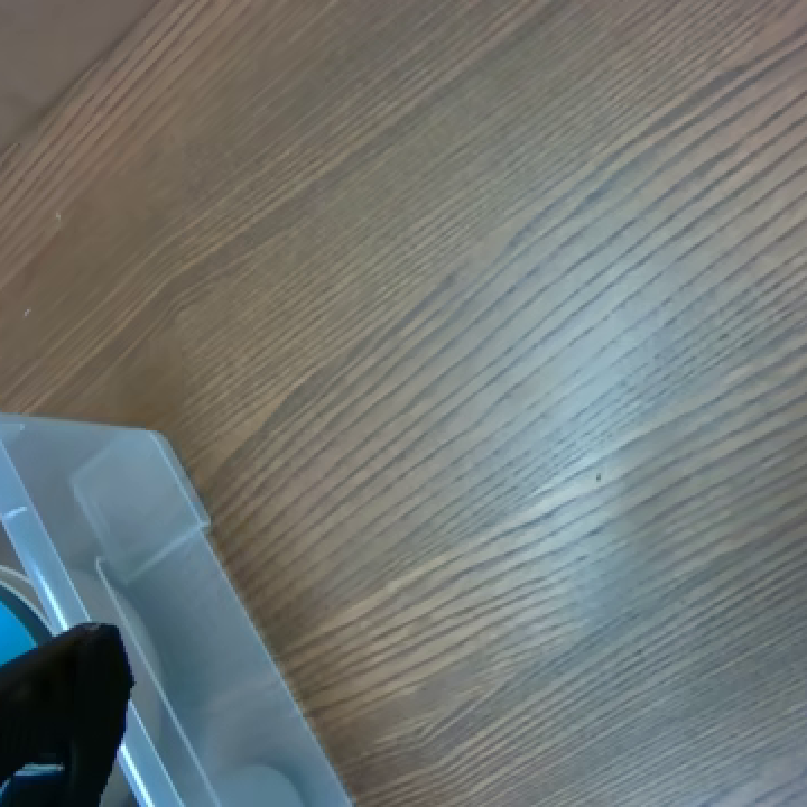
How far should the hand move laterally to line up with the container seen at column 36, row 494? Tell me briefly. It's 186mm to the left.
Where along the depth axis is the container seen at column 36, row 494, counting from the camera? Tell me briefly. Close to 314mm.
